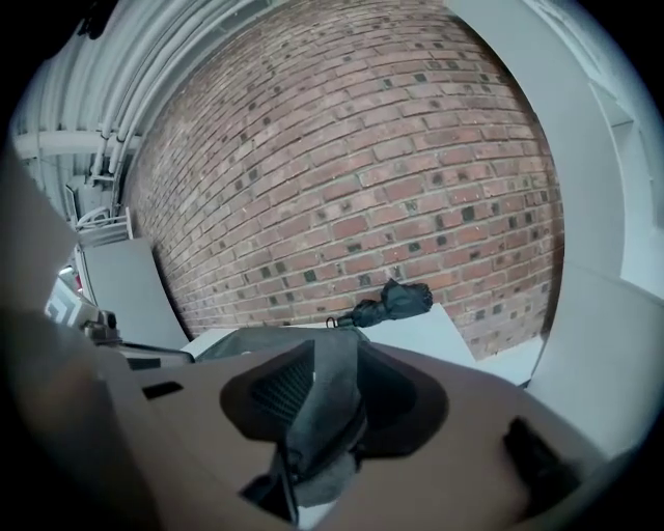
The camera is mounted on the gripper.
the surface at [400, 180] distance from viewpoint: 39.9 centimetres
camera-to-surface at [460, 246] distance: 40.2 centimetres
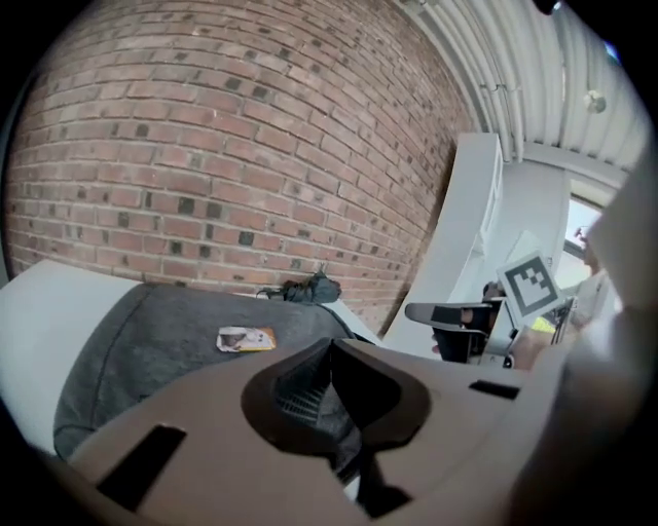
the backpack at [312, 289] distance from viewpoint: 52.0 centimetres
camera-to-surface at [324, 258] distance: 59.5 centimetres
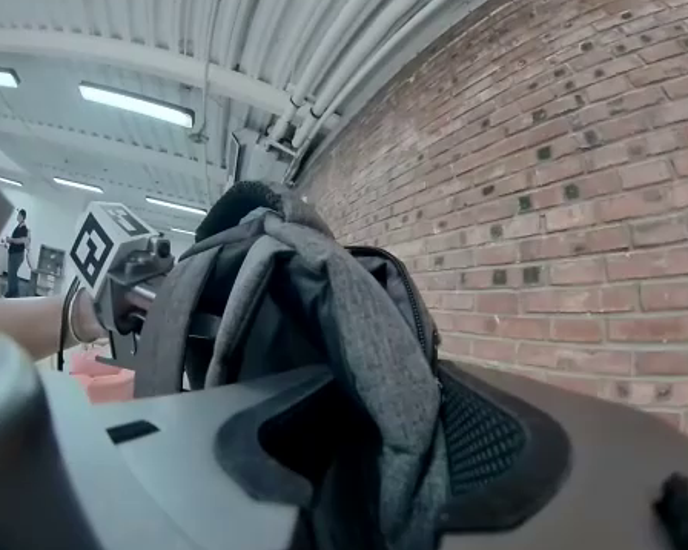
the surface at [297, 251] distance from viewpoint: 10.8 centimetres
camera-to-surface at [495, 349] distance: 48.0 centimetres
